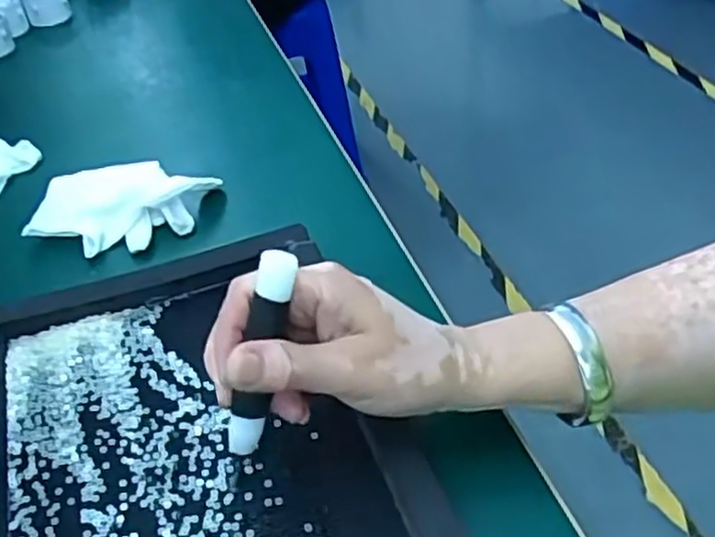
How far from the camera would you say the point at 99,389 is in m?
0.405

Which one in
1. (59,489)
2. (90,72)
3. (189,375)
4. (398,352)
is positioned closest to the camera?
(398,352)

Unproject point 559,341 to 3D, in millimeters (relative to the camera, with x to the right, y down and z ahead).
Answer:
(95, 35, 356)

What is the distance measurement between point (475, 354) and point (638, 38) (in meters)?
2.331

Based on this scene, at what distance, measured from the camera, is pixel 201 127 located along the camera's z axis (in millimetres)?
639

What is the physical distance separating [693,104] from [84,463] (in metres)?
2.098

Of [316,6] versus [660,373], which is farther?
[316,6]

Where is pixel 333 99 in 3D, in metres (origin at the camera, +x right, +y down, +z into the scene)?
(-0.060, -0.413, 1.806)

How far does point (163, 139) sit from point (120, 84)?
0.130 m

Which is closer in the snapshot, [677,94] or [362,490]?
[362,490]

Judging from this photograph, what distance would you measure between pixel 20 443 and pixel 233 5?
60.7 cm

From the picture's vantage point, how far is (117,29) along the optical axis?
800 millimetres

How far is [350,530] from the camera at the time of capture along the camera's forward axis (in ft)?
1.100

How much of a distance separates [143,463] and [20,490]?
64 millimetres

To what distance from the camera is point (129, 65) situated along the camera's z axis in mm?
733

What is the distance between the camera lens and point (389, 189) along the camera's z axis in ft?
5.763

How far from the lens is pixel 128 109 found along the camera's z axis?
26.84 inches

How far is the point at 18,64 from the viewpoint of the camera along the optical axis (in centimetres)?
76.3

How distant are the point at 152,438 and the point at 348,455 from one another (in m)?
0.104

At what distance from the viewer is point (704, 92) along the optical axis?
7.056ft

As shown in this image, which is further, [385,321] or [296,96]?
[296,96]

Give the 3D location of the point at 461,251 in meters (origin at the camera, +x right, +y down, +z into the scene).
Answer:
(0.221, -0.037, 1.607)

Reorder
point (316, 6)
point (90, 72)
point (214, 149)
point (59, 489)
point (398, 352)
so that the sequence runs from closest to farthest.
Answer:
point (398, 352) → point (59, 489) → point (214, 149) → point (90, 72) → point (316, 6)
